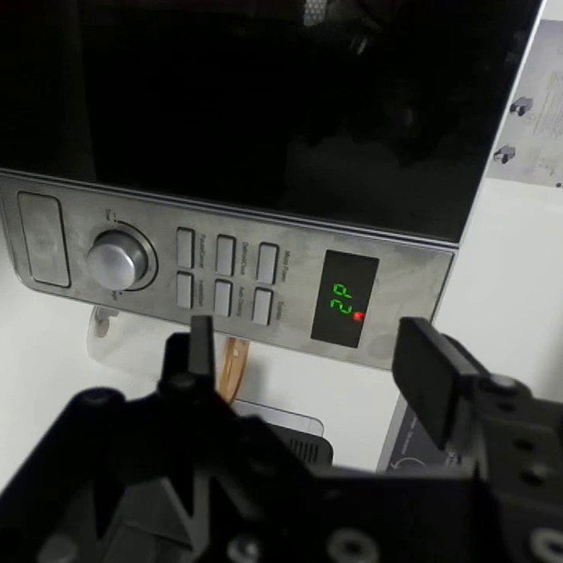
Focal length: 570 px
- Determine the physical width of the lit green display near (346, 296). I need it in centimetres.
- around 2.4 cm
- What would you say the width of the round knob near (117, 262) is, in centimetres?
- around 3.3 cm
